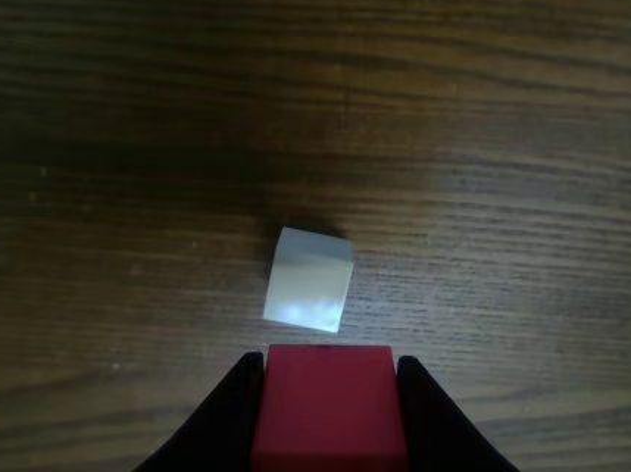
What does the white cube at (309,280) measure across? About 0.027 metres.
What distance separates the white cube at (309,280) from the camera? About 0.161 metres.
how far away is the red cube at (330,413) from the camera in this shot About 0.080 metres.
